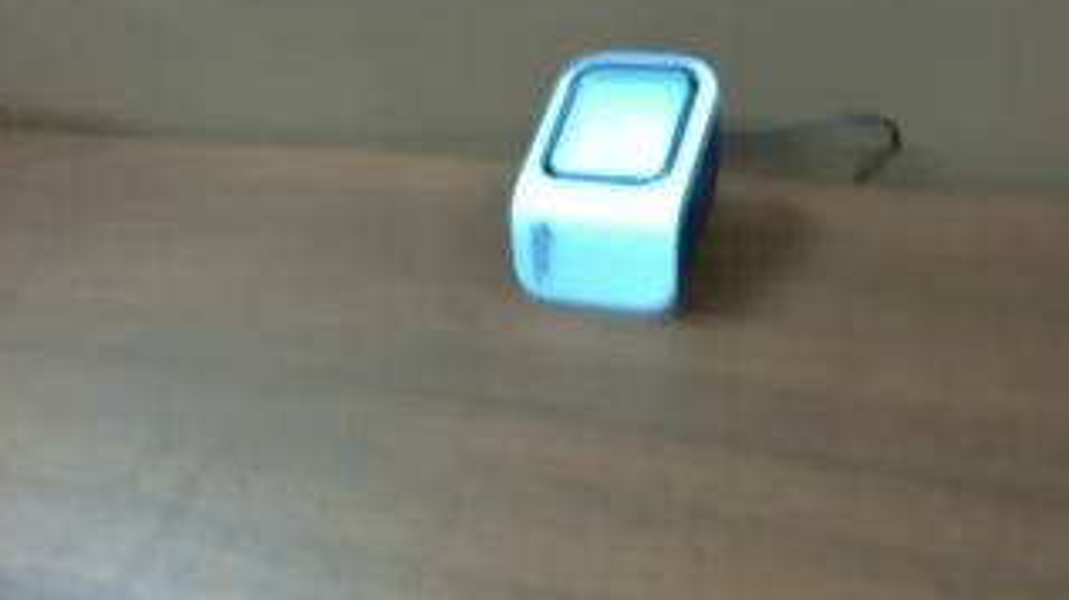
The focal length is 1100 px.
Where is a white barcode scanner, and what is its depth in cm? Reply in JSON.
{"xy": [612, 197], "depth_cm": 54.1}
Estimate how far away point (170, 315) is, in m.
0.634
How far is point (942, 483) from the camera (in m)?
0.453
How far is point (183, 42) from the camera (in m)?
0.769
